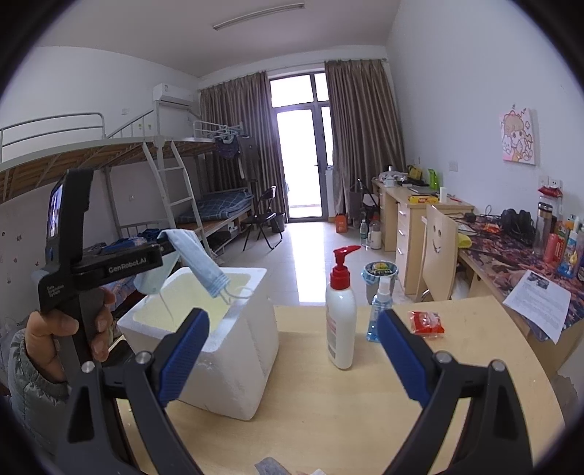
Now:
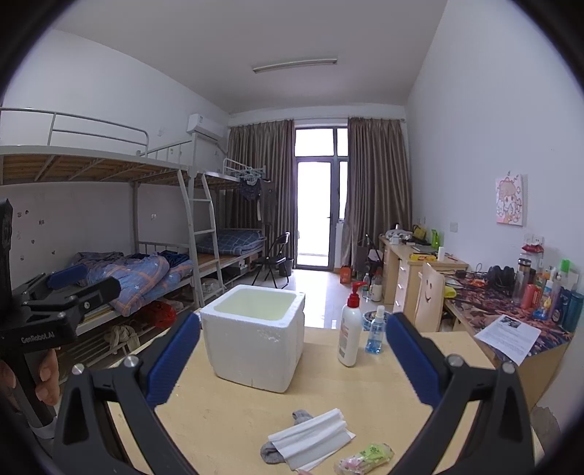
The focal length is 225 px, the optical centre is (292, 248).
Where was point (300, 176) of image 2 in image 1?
[281, 126]
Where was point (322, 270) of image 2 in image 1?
[316, 221]
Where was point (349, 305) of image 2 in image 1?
[335, 287]
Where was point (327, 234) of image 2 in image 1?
[317, 182]
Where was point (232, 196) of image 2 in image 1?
[212, 158]
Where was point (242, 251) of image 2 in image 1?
[229, 214]
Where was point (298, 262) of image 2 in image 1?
[291, 215]
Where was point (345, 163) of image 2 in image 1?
[327, 108]
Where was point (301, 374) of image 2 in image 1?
[275, 387]
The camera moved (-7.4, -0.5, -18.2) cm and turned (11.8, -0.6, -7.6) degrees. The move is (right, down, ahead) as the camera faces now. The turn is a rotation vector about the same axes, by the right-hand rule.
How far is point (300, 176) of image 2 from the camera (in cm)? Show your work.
In image 1: (281, 126)
Lens distortion: too large to triangulate
Estimated depth ≈ 390.0 cm
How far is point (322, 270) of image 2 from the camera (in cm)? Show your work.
In image 1: (316, 221)
Lens distortion: small
Without the rotation = (316, 221) rotated by (-11.8, 0.6, 7.6) degrees = (319, 271)
Disparity in x = 319 − 322 = -3 px, too small to triangulate
Estimated depth ≈ 396.0 cm
